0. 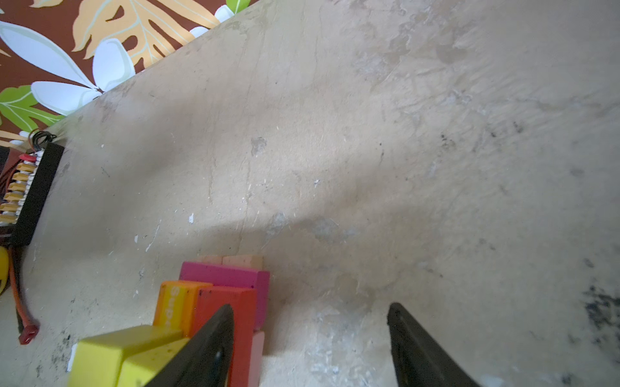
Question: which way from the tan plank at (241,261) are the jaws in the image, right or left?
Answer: right

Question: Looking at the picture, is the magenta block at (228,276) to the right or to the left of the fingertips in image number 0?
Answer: left

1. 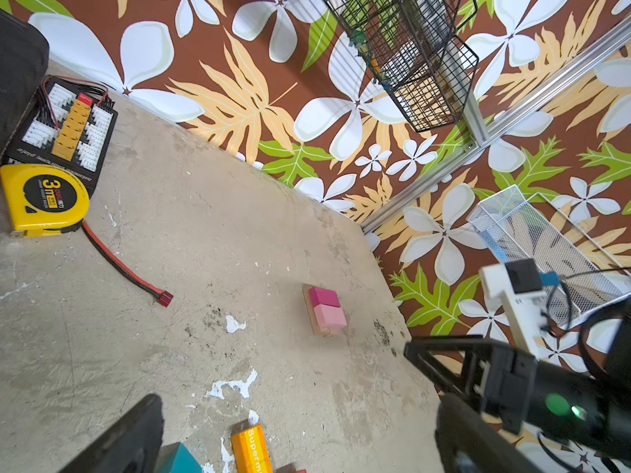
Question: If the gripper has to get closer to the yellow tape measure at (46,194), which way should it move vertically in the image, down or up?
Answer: up

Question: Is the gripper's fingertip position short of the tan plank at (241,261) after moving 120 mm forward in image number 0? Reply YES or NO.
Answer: NO

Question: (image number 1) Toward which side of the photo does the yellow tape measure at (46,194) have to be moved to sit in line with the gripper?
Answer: right

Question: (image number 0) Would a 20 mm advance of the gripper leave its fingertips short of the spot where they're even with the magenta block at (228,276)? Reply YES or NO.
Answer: YES

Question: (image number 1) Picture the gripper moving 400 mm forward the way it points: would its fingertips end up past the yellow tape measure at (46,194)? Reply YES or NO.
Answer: YES

